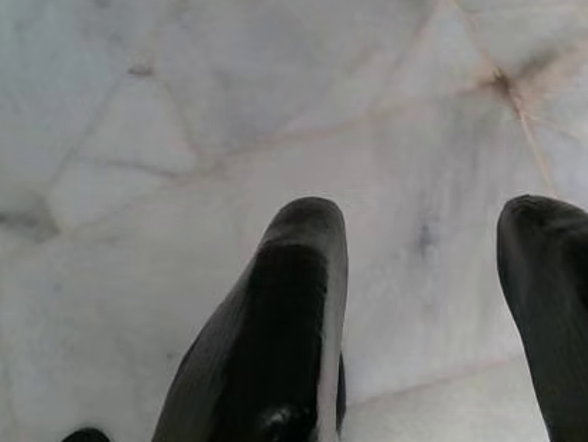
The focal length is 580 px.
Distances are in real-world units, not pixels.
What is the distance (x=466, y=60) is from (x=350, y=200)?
0.744 feet

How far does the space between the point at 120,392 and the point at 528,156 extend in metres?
0.555

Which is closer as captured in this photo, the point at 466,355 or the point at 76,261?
the point at 466,355

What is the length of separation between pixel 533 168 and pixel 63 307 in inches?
23.19

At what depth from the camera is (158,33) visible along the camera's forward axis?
0.787 m

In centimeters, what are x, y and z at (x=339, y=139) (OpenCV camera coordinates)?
(5.7, -10.1, 70.2)

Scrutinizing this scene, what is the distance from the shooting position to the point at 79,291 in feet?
2.401

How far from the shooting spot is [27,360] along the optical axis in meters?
0.731

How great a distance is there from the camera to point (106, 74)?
0.789m

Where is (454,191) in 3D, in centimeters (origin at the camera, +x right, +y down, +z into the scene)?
(19.1, -3.4, 66.8)

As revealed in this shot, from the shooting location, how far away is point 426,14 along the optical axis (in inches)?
27.91

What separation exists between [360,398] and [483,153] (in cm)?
31.7

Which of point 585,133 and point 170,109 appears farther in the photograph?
point 170,109

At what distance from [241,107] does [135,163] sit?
0.494 feet

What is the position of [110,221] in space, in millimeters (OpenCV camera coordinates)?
(-226, 0, 739)

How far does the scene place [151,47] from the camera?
0.783 meters

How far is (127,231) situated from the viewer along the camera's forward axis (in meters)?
0.732

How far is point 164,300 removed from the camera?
28.00 inches

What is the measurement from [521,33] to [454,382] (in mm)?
429

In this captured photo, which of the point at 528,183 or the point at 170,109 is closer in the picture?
the point at 528,183

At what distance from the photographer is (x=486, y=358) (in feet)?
2.083
